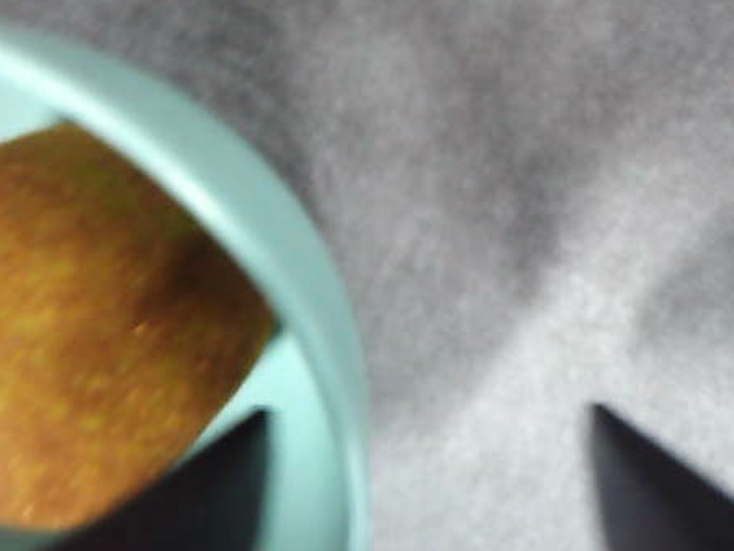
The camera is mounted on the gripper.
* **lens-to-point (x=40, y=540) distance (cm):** 19.4
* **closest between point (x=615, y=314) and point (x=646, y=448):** point (x=646, y=448)
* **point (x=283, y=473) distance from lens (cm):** 15.2
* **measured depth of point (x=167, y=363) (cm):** 10.8
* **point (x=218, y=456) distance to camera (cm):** 10.5
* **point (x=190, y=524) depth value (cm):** 9.1
